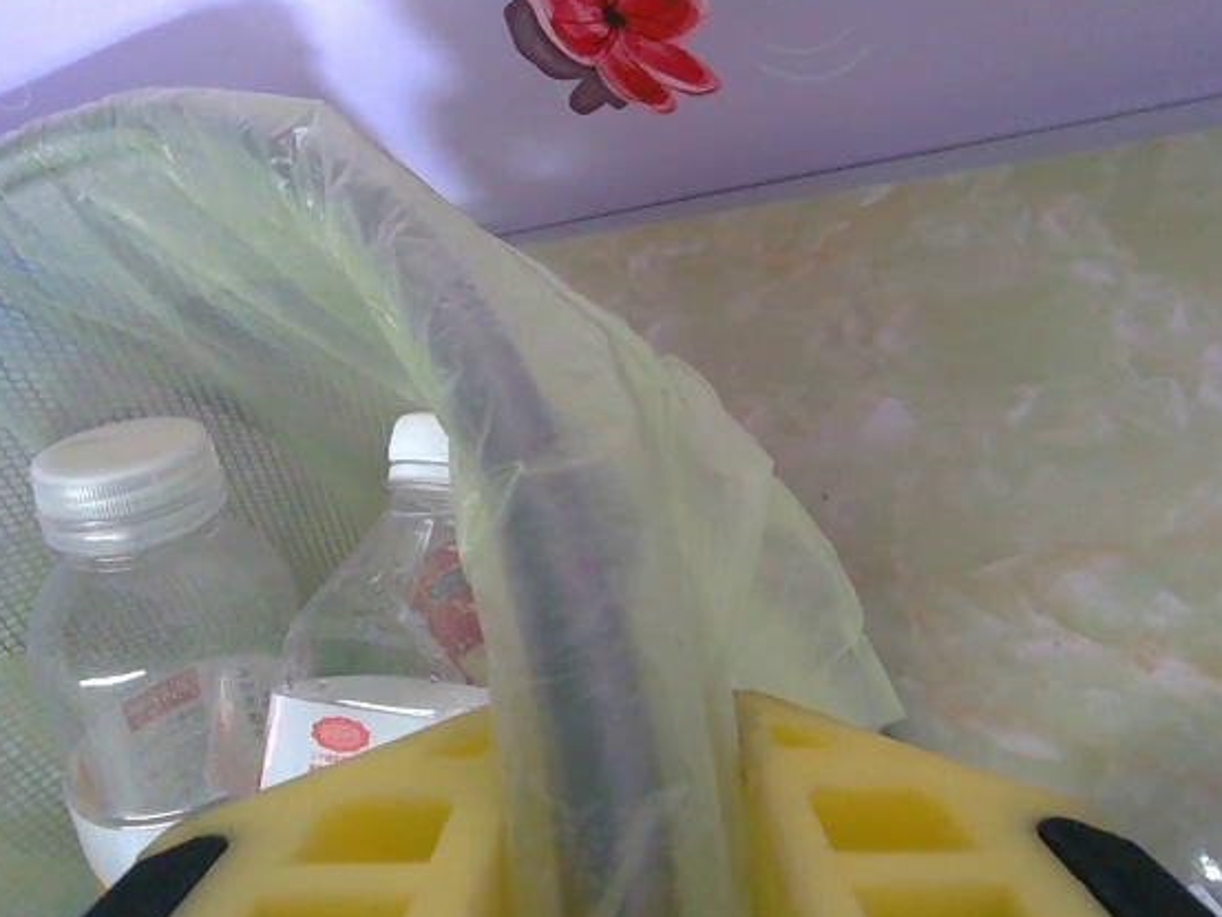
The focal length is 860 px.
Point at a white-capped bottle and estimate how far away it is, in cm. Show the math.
Position in the image: (169, 602)
Edge pixels: (34, 675), (294, 604)
Apparent size = √((294 - 34)² + (675 - 604)²) = 270 px
Actual size ≈ 6.7 cm
Distance from the camera = focal length · actual size / apparent size = 860 · 6.7 / 270 = 21.3 cm
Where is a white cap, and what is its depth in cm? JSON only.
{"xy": [118, 487], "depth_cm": 19.7}
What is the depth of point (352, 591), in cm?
21.1
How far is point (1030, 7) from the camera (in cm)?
32.8
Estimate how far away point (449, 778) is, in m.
0.072
